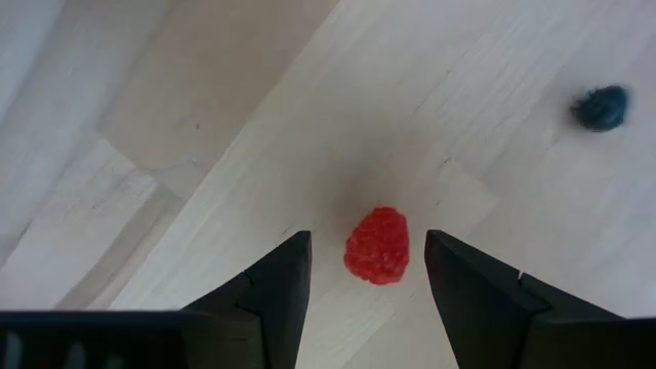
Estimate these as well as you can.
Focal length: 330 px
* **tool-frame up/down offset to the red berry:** Down 0.4 cm.
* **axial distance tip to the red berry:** 0.6 cm.
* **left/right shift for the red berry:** Right 0.7 cm.
